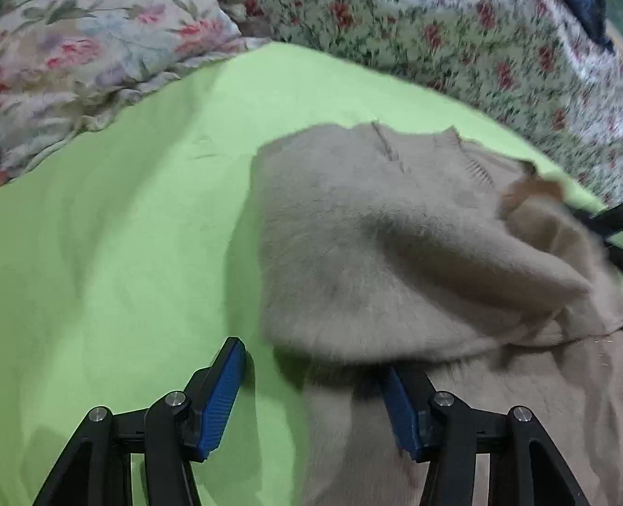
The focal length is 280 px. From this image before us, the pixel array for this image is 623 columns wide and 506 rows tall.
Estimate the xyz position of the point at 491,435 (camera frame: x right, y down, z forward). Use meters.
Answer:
(0.053, 0.052, 0.057)

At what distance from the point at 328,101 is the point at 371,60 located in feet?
0.533

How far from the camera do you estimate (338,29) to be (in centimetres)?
33.2

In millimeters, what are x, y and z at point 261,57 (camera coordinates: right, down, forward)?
(-67, -265, 314)

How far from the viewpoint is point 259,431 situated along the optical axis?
0.424ft

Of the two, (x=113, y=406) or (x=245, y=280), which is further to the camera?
(x=245, y=280)

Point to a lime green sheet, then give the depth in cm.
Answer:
(101, 274), 15.8 cm

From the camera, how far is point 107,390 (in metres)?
0.118

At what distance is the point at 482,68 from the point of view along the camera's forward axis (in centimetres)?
32.9

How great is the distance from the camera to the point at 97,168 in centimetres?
20.4

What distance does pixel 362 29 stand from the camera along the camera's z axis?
1.046 ft

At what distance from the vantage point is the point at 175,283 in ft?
0.550

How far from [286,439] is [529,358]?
0.168 meters

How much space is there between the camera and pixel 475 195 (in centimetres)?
23.1

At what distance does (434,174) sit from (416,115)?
0.146 meters

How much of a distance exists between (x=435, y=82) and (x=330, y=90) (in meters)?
0.212

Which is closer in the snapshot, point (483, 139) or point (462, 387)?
point (462, 387)

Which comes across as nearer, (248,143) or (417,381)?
(417,381)

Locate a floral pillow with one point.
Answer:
(56, 68)

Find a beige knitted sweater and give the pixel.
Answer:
(389, 256)
